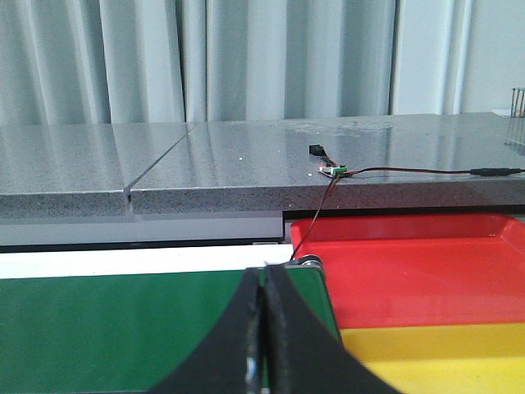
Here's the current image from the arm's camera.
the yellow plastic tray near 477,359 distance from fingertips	340 mm
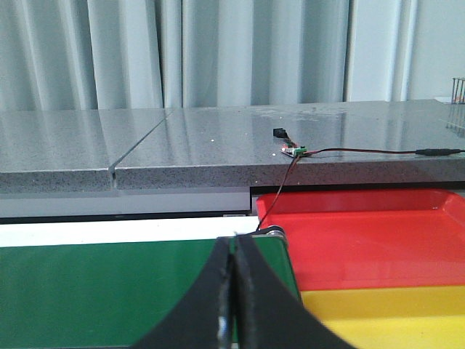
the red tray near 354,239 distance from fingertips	447 mm
